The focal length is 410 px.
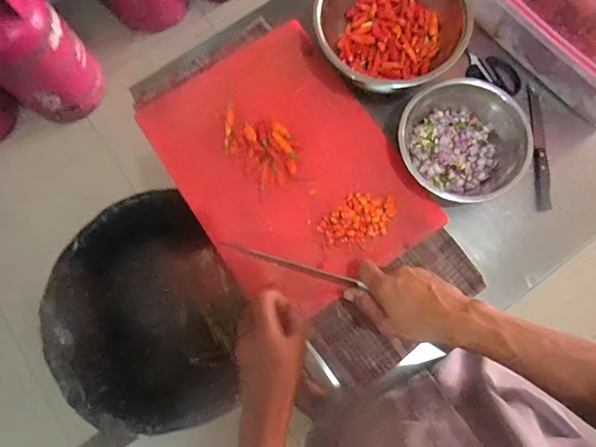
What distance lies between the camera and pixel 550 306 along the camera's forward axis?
1.83 metres

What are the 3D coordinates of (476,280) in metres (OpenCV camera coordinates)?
(0.247, 0.080, 0.567)

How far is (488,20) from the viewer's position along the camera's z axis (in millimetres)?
635

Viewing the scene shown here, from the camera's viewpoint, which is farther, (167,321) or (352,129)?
(167,321)

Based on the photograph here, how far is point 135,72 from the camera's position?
153.7 cm

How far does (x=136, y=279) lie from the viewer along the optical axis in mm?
879

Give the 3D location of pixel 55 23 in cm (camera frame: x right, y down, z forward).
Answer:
(-74.8, -61.6, 126.2)

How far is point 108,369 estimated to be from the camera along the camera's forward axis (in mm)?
832

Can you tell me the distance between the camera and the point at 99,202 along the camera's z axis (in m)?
1.88

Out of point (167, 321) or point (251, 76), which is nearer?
point (251, 76)

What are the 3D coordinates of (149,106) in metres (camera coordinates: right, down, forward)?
(-0.220, -0.174, 0.605)

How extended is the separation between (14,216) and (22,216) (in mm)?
31

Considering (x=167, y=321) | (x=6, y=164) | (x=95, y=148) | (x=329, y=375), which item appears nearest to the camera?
(x=329, y=375)

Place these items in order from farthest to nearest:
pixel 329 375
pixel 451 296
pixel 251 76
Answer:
pixel 251 76, pixel 329 375, pixel 451 296

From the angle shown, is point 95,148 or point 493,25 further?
point 95,148

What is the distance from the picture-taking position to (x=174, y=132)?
0.59 m

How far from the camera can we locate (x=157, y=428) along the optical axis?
0.81m

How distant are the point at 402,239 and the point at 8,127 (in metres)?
1.66

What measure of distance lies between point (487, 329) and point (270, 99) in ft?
1.35

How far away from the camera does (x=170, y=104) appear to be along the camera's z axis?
1.982ft

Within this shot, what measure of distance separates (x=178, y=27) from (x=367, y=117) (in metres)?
1.34

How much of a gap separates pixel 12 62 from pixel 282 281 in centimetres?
129.7

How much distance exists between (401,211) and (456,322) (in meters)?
0.18
